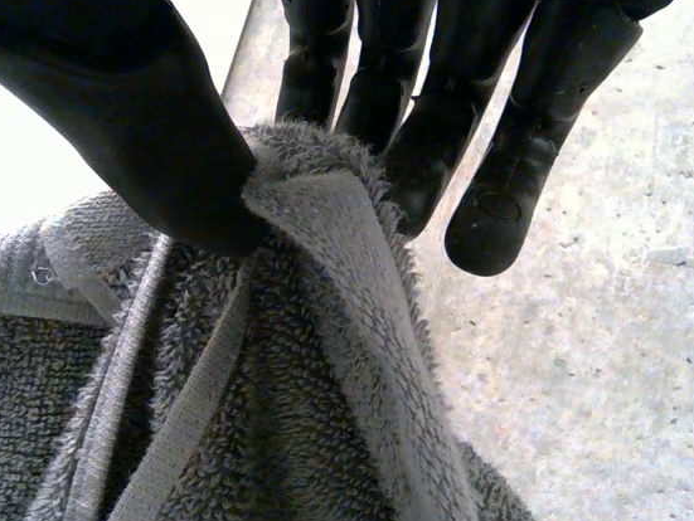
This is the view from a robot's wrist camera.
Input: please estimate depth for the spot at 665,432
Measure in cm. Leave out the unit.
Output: 60.8
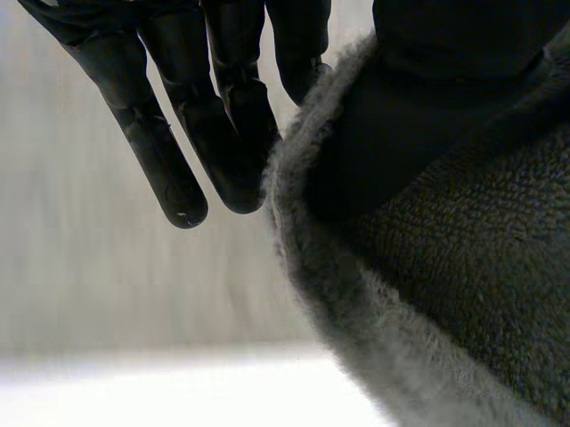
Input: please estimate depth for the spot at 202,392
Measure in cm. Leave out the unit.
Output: 45.7
